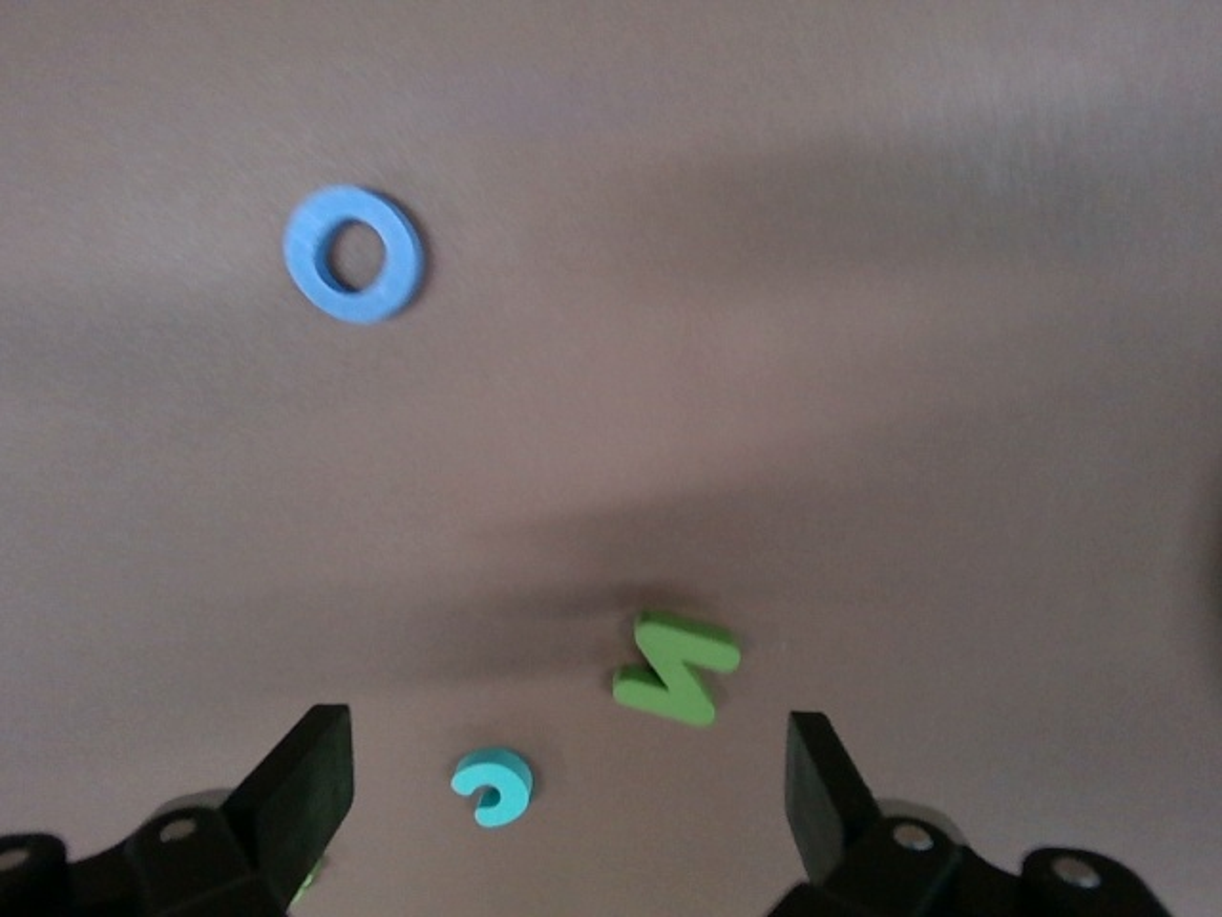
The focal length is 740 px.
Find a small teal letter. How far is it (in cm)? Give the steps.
Location: (493, 786)
Edges: (474, 752), (518, 819)
Size in pixels = sqrt((518 - 474)^2 + (819 - 752)^2) = 80 px
Real size ≈ 2.6 cm
Depth = focal length * real size / size in pixels = 740 * 2.6 / 80 = 24.1 cm
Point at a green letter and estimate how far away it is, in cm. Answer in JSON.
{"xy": [674, 667], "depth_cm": 21.6}
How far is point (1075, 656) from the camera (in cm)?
22.0
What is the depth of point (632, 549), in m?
0.212
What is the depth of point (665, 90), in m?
0.174
